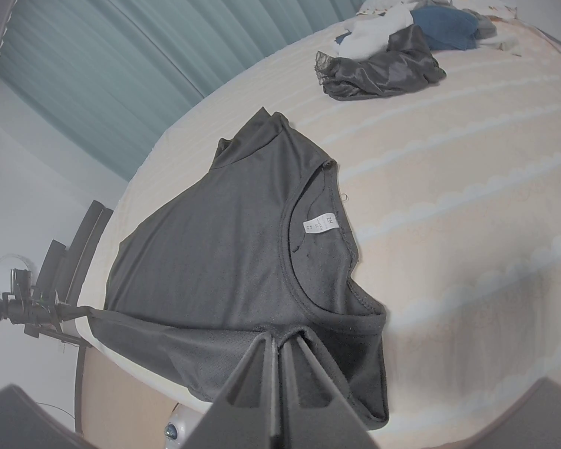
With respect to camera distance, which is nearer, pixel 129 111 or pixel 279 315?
pixel 279 315

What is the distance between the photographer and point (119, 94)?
1174 millimetres

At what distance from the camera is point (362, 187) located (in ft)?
0.63

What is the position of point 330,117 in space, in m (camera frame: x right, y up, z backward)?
(0.080, 0.170, -0.282)

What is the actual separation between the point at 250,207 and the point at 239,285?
0.11m

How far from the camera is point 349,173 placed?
0.21 meters

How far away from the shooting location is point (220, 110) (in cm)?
66.5

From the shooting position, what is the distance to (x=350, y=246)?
6.19 inches

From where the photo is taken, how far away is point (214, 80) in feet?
4.08

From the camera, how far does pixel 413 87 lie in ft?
0.71

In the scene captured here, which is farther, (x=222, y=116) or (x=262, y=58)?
(x=262, y=58)

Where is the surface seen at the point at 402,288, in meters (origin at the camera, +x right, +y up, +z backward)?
(0.093, -0.047, -0.127)

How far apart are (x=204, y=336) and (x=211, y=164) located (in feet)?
1.17

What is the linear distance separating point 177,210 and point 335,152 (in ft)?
1.04

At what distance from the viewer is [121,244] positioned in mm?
473

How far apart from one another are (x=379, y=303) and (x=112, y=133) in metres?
2.47

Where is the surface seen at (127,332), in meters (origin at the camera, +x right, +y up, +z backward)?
(-0.248, -0.172, -0.229)

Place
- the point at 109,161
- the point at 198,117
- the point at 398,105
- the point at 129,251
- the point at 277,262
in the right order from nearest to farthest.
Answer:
the point at 277,262, the point at 398,105, the point at 129,251, the point at 198,117, the point at 109,161

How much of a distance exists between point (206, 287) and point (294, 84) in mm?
501

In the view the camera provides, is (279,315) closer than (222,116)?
Yes

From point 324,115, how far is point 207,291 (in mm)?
315

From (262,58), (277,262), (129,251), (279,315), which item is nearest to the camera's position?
(279,315)

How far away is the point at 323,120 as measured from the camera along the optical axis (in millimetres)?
286
